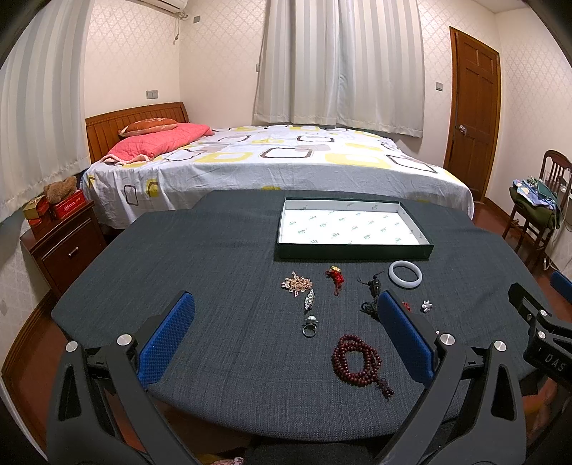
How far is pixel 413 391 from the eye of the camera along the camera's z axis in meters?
0.18

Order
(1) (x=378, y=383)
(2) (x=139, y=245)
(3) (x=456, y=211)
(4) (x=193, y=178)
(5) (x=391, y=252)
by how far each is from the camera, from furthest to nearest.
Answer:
(4) (x=193, y=178), (3) (x=456, y=211), (2) (x=139, y=245), (5) (x=391, y=252), (1) (x=378, y=383)

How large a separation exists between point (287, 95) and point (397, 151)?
1.20 meters

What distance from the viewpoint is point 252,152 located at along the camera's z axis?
94.5 cm

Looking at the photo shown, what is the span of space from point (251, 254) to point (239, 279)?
2.77 inches

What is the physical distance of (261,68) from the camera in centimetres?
164.6

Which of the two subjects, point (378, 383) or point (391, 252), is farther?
point (391, 252)

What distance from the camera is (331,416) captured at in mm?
173

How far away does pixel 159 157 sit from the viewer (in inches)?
39.91

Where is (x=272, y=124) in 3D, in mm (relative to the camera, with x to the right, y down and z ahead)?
(-132, -1022, 1942)

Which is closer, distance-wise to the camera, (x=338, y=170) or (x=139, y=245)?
(x=139, y=245)

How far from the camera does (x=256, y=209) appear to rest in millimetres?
589

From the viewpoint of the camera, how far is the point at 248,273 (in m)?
0.38

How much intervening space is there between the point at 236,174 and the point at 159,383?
0.72m

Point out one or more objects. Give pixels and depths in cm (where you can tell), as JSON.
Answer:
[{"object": "bed", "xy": [272, 168], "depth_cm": 76.3}, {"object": "silver ring", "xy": [309, 326]}, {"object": "dark cloth table", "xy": [222, 258], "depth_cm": 41.4}]

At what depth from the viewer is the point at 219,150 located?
1027 millimetres

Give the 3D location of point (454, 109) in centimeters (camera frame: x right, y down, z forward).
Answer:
(172.4, -124.7, 150.0)

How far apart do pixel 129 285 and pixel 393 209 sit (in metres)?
0.66
